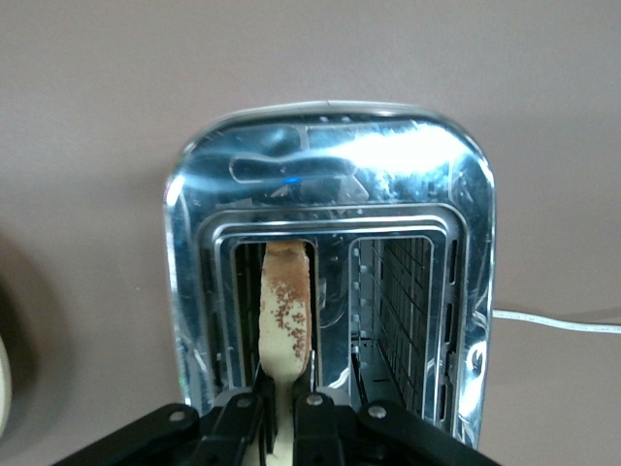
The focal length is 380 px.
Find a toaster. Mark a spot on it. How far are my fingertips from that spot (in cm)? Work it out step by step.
Where the fingertips would meet: at (288, 371), depth: about 16.4 cm
Toaster: at (382, 186), depth: about 16.0 cm
Ahead = object depth - fingertip depth = 16.0 - 16.4 = -0.4 cm
Right of the fingertips: about 4.0 cm
Down from the fingertips: about -8.0 cm
Total distance = sqrt(ahead^2 + right^2 + down^2) = sqrt((-0.4)^2 + 4.0^2 + (-8.0)^2) = 9.0 cm
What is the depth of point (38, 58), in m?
0.308
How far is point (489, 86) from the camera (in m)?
0.324
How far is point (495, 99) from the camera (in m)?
0.327
